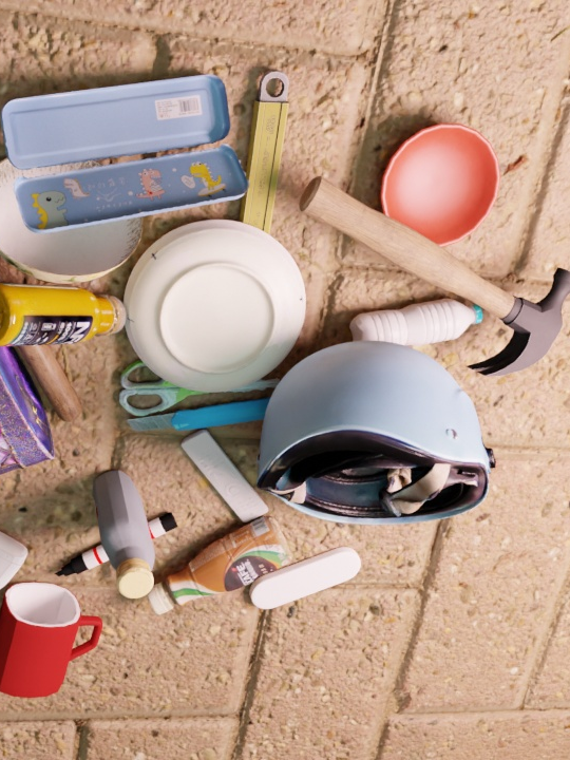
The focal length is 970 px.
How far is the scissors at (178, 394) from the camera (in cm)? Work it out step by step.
Edges: (126, 367), (272, 388)
Physical size parallel to the image plane ≈ 15.5 cm
Size in pixels = √((272 - 126)² + (388 - 367)²) = 148 px
Distance = focal length · physical size / size in pixels = 970 · 15.5 / 148 = 101.6 cm
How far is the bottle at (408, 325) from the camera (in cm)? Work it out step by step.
Edges: (352, 335), (483, 314)
Physical size parallel to the image plane ≈ 13.9 cm
Size in pixels = √((483 - 352)² + (335 - 314)²) = 133 px
Distance = focal length · physical size / size in pixels = 970 · 13.9 / 133 = 101.4 cm
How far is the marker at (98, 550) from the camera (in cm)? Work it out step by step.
Edges: (56, 574), (174, 518)
Physical size parallel to the image plane ≈ 14.5 cm
Size in pixels = √((174 - 56)² + (574 - 518)²) = 131 px
Distance = focal length · physical size / size in pixels = 970 · 14.5 / 131 = 107.4 cm
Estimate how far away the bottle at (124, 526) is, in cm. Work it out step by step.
Edges: (108, 471), (142, 598)
Physical size parallel to the image plane ≈ 13.3 cm
Size in pixels = √((142 - 108)² + (598 - 471)²) = 131 px
Distance = focal length · physical size / size in pixels = 970 · 13.3 / 131 = 98.5 cm
